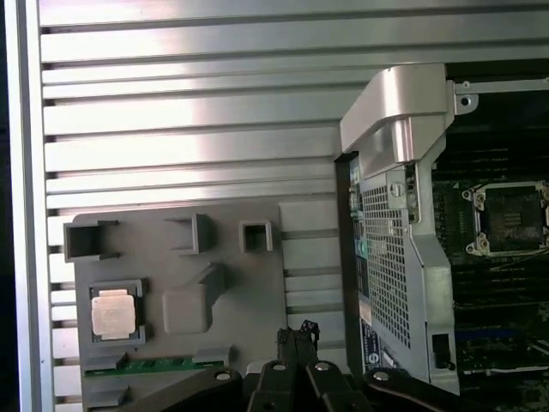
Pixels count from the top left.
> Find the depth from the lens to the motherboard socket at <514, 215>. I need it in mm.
Estimated at 347 mm.
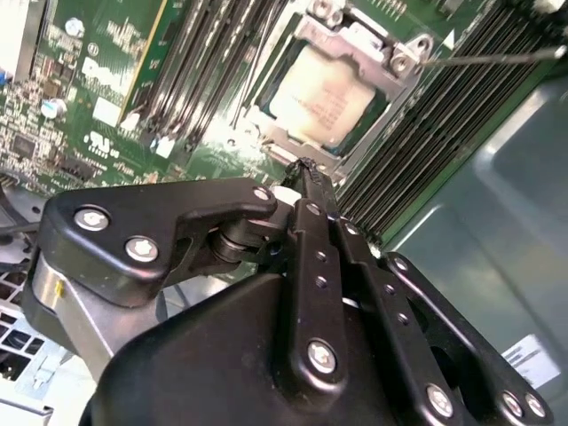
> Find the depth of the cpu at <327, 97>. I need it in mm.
Estimated at 178 mm.
